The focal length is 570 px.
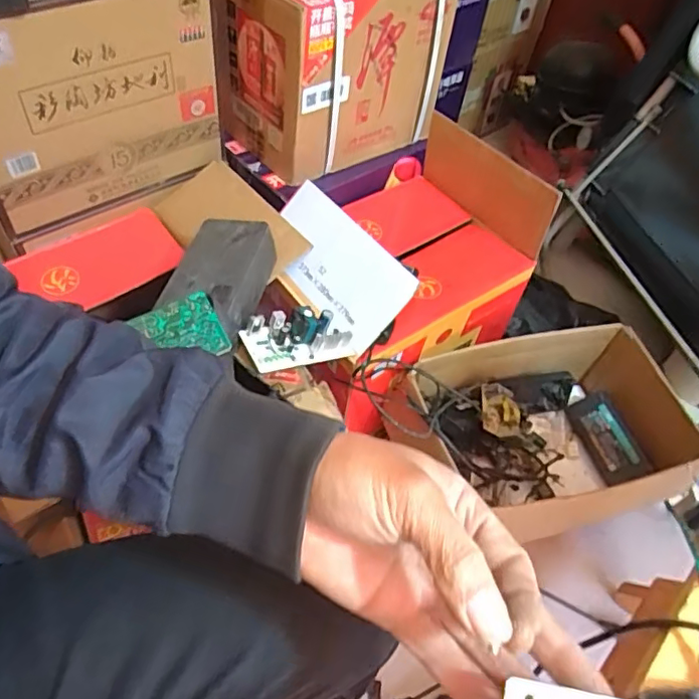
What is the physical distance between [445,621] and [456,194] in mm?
844

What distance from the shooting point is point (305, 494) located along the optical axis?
0.274 m

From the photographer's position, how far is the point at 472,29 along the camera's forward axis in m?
1.224

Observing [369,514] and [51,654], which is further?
[51,654]

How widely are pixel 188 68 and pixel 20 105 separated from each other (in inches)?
9.62

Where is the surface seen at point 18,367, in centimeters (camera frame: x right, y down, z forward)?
(-17.7, 0.9, 29.5)

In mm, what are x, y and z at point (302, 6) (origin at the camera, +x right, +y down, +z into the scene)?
(-61, -444, 709)

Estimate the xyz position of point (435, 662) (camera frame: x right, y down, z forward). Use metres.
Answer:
(0.040, 0.148, 0.288)

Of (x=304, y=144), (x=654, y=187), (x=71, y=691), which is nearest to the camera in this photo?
(x=71, y=691)

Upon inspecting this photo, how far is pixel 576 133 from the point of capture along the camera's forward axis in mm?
1280

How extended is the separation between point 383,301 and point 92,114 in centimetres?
48.9

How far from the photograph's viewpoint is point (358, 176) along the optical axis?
3.304ft

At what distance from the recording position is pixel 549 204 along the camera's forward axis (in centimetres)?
85.7

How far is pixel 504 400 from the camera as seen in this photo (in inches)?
38.28

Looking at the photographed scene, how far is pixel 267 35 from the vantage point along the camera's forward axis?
30.79 inches

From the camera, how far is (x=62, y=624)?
373 millimetres

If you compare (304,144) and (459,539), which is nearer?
(459,539)

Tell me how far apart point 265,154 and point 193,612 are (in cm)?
76.2

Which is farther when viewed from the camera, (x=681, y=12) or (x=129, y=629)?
(x=681, y=12)

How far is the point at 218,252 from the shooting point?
0.778m

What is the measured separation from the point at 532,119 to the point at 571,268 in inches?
14.82

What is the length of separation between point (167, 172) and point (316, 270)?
0.316m

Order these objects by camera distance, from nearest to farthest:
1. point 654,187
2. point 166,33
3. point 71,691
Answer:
point 71,691
point 166,33
point 654,187
